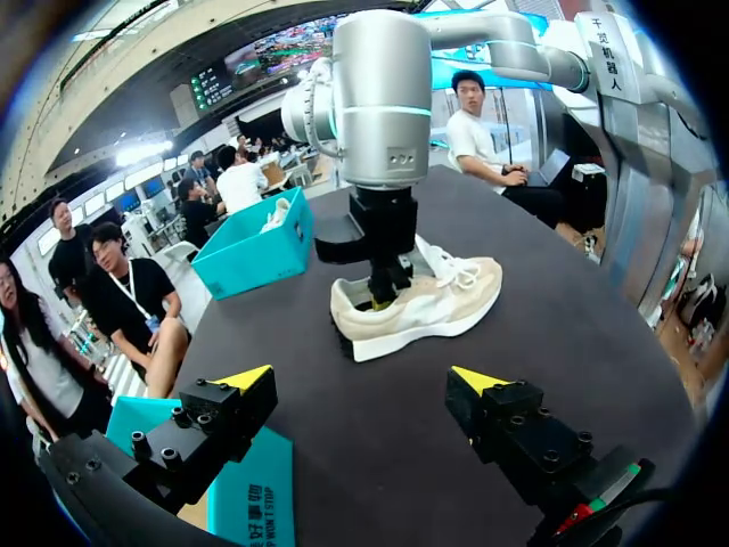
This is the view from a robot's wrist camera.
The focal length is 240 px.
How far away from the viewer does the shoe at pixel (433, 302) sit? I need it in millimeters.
That's 317 mm.

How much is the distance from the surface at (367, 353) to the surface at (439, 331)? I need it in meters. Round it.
Best guess: 0.11 m.

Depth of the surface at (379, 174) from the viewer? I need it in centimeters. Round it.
About 21 cm from the camera.

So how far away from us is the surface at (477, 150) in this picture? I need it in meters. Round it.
I'd estimate 1.07 m.

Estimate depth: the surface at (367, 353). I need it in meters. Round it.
Roughly 0.34 m from the viewpoint.

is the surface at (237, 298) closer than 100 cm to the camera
Yes.

